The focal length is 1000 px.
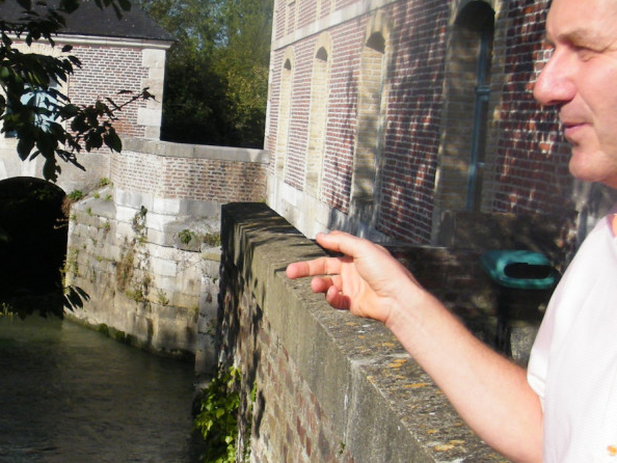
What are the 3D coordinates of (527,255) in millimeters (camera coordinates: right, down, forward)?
(1586, 186, 7627)

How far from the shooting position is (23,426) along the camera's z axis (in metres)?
13.4

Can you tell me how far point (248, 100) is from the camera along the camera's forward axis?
1172 inches

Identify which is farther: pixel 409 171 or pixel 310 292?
pixel 409 171

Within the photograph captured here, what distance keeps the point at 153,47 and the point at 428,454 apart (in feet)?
71.3

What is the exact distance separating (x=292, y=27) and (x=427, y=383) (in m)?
16.4

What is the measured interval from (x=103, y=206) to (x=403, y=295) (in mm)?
18361

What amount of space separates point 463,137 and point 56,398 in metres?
7.89

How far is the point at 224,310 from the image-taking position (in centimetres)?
726

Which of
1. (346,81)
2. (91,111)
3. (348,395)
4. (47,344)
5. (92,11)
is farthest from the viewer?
(92,11)

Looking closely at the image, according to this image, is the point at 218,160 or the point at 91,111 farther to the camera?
the point at 218,160

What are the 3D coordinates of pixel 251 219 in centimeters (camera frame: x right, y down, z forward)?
(-36, -7, 630)

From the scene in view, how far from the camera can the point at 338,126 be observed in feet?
48.0

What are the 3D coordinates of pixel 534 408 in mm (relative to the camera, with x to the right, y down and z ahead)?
(386, 307, 1784)

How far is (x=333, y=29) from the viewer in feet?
50.0

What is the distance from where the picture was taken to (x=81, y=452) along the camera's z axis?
501 inches

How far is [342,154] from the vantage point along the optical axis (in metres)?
14.3

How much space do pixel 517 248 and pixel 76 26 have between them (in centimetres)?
1724

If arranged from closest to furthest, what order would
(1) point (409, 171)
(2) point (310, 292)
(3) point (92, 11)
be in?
(2) point (310, 292), (1) point (409, 171), (3) point (92, 11)

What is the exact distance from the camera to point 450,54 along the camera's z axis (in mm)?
10190

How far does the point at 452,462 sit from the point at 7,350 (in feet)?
53.4

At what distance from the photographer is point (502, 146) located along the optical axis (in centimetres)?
880

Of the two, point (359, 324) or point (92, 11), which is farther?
point (92, 11)
